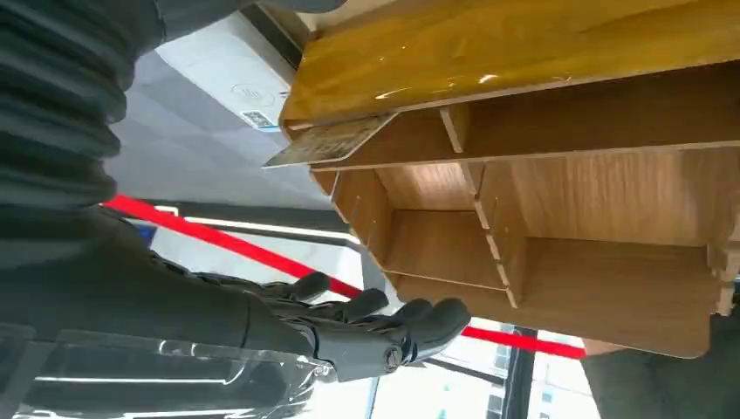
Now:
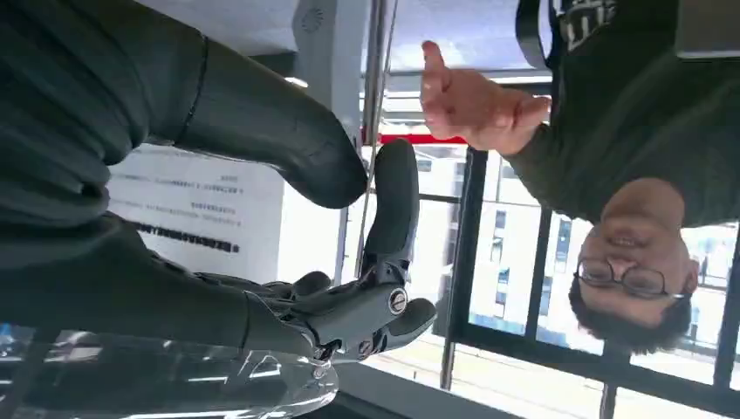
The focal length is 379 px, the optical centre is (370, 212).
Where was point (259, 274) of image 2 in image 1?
out of view
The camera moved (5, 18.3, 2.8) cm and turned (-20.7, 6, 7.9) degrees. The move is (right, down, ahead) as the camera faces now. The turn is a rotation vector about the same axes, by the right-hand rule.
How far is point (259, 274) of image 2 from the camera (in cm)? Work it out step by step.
Same point in image 1: out of view, so can't triangulate
Depth ≈ 340.6 cm
